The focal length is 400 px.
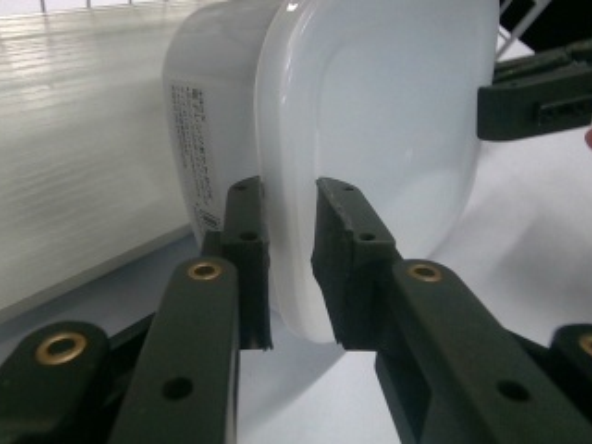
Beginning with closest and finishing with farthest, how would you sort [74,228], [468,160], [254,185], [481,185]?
[254,185] → [74,228] → [468,160] → [481,185]

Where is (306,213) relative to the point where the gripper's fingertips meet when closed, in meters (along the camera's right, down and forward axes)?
(0.002, -0.004, 0.004)

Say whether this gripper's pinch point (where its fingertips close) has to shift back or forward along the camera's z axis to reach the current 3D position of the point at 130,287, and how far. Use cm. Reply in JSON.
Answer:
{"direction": "forward", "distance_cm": 4.4}

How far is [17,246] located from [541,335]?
25.2 centimetres

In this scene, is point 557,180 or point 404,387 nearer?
point 404,387

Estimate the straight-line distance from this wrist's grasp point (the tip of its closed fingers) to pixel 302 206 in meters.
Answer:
0.007

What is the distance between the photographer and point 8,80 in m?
0.174

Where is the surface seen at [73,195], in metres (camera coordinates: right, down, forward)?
(-0.089, -0.011, 0.154)

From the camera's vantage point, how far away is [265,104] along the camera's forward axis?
102mm

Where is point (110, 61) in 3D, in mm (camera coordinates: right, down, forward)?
(-98, -85, 204)

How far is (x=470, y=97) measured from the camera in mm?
172

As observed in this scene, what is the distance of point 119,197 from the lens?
0.161m

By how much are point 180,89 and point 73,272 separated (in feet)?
0.243

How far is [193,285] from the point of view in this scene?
0.230 feet

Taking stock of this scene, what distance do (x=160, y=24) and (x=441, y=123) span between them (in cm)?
17.7

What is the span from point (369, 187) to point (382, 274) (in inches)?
3.31

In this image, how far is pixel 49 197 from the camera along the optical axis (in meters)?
0.149

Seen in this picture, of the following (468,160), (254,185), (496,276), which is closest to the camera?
(254,185)

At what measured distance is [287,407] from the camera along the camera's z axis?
15.3 centimetres

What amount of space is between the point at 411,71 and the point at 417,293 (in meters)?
0.105

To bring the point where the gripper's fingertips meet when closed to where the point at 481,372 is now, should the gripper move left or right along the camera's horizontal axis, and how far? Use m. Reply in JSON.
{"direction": "right", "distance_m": 0.024}

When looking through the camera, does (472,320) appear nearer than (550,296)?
Yes

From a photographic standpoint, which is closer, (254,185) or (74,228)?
(254,185)

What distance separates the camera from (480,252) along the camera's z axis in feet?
0.803

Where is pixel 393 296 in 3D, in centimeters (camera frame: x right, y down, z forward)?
(1.8, 1.4, 7.6)

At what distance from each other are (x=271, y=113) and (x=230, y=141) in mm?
23

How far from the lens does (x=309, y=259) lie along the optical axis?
0.400 feet
